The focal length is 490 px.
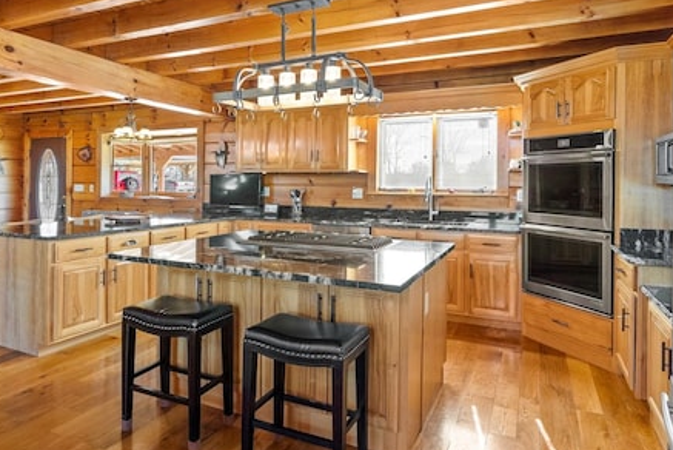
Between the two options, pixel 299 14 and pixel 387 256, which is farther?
pixel 299 14

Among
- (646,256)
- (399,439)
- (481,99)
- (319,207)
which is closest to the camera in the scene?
(399,439)

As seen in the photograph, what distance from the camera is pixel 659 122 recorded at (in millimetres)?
3270

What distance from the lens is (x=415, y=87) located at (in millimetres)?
5215

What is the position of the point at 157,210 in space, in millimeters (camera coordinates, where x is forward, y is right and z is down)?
(6940, -2606, -222)

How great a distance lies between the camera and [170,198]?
22.5 ft

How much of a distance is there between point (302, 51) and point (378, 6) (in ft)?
3.63

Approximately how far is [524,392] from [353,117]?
321cm

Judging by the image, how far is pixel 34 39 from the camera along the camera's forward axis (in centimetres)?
353

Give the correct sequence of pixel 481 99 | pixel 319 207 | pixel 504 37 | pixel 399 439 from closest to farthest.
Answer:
pixel 399 439 → pixel 504 37 → pixel 481 99 → pixel 319 207

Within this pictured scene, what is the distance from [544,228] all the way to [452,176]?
1454 millimetres

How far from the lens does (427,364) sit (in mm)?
2765

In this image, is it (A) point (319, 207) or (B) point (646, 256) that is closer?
(B) point (646, 256)

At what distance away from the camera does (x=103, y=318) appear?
3946 mm

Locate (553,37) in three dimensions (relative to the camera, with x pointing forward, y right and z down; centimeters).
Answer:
(378, 169, -147)

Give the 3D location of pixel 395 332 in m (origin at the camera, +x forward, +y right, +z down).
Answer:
(2.39, 0.27, 0.50)

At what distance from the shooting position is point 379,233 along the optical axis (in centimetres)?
490

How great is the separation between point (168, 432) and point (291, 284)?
98 centimetres

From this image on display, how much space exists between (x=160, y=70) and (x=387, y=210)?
112 inches

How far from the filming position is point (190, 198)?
674cm

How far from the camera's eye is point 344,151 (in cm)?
522

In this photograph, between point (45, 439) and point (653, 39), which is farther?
point (653, 39)

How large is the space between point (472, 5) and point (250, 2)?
54.6 inches
